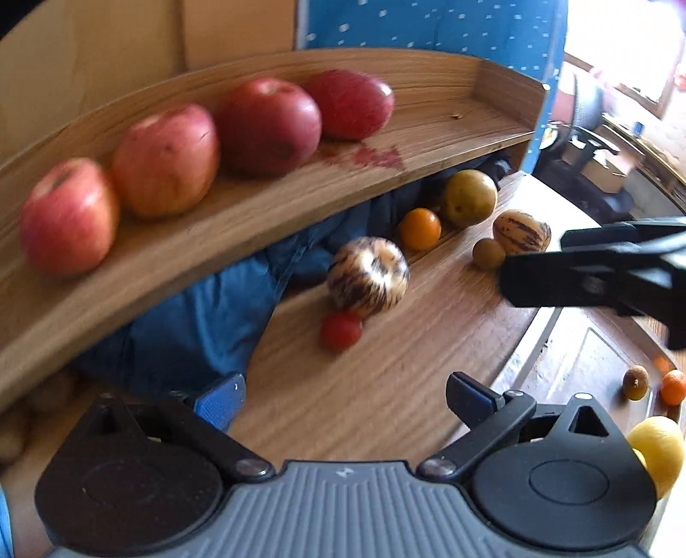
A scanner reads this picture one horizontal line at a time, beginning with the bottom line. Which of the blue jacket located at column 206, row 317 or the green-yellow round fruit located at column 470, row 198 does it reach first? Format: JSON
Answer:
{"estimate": "the blue jacket"}
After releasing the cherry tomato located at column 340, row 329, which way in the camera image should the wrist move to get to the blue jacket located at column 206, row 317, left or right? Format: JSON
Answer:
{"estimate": "left"}
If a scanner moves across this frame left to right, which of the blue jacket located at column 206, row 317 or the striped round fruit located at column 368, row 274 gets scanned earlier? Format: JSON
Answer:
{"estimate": "the blue jacket"}
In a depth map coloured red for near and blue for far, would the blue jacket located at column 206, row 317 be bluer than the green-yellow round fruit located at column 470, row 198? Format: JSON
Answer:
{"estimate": "no"}
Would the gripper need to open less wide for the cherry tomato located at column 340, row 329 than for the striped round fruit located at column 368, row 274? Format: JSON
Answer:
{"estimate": "yes"}
